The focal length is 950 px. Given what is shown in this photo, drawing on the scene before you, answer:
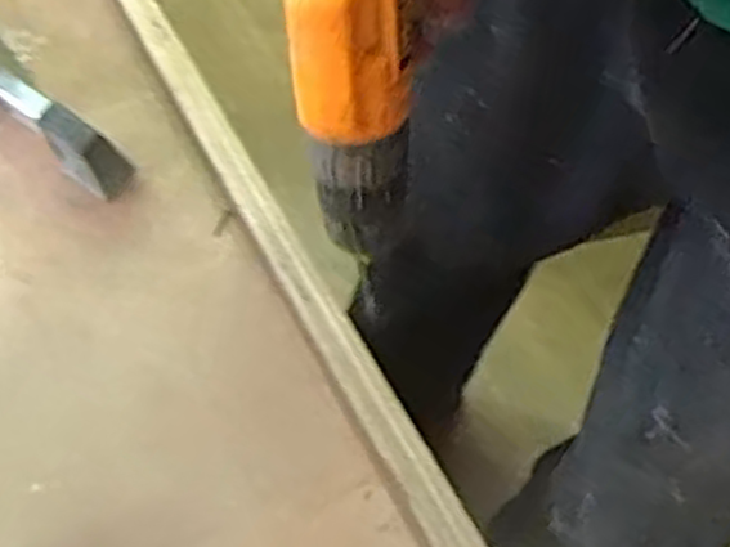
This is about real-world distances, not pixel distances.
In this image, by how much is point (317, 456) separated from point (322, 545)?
0.08 m

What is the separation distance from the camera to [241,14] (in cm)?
171.8

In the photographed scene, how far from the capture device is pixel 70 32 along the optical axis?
1092mm

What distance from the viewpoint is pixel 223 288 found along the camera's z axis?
2.896 ft

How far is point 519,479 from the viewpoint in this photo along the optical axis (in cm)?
120.8

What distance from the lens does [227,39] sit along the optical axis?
5.528 ft

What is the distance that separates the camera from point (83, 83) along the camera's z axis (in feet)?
3.47

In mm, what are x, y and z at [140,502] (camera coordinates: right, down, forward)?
(-188, 191, 770)

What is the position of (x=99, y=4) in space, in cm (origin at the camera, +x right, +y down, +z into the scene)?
(-31.7, -31.8, 110.7)

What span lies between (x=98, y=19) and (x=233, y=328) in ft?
1.53

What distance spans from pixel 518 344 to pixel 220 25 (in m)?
0.84

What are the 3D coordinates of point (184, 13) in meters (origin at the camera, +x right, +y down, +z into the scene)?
(-0.331, -0.469, 1.702)

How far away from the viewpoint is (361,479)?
2.534ft

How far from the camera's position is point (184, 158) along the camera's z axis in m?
0.95

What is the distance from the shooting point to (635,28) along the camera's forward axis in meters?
0.51

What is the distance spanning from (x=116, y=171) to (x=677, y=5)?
58.5 centimetres

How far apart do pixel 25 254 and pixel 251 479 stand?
1.074 ft
